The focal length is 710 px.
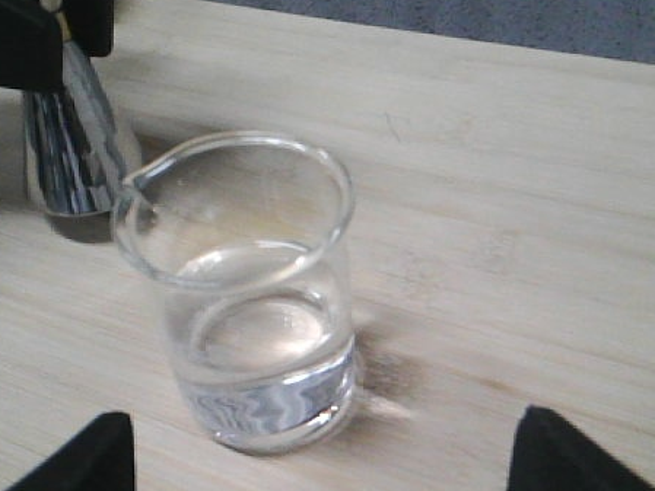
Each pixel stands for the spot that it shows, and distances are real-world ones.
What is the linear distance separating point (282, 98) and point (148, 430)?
0.16 m

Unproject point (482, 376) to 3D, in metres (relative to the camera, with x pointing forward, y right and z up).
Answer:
(0.181, 0.039, -0.033)

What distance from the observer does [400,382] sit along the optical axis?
0.596 ft

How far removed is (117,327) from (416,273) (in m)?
0.09

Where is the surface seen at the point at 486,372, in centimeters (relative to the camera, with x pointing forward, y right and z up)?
(18.2, 4.1, -3.3)

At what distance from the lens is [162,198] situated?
159 millimetres

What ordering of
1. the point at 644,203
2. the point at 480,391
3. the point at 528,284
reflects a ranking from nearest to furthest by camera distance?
1. the point at 480,391
2. the point at 528,284
3. the point at 644,203

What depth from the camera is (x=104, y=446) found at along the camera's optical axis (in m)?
0.10

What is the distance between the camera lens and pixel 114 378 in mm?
189

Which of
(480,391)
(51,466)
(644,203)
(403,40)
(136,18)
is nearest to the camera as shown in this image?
(51,466)

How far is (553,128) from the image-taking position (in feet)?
0.85

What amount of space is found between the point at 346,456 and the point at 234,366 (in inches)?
1.37

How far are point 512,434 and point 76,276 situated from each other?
136 millimetres

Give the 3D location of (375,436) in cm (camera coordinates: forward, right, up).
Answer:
(17.0, 1.2, -4.6)

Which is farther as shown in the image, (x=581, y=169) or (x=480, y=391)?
(x=581, y=169)

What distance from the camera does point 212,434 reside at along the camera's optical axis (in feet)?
0.57

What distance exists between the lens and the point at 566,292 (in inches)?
7.90

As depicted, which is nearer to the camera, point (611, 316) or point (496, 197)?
point (611, 316)

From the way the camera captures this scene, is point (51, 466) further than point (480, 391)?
No

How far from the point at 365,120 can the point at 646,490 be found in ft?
0.67

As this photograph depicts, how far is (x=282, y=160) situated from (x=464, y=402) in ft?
0.24

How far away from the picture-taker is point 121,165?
236mm

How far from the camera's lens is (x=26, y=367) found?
19.4 centimetres
